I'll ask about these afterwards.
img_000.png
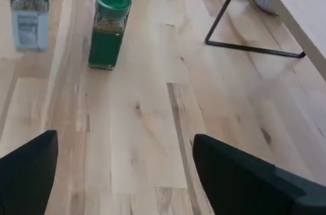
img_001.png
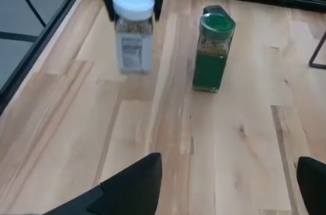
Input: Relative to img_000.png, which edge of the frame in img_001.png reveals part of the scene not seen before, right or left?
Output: left
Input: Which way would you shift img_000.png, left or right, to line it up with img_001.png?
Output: right
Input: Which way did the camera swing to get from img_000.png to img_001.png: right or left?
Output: left
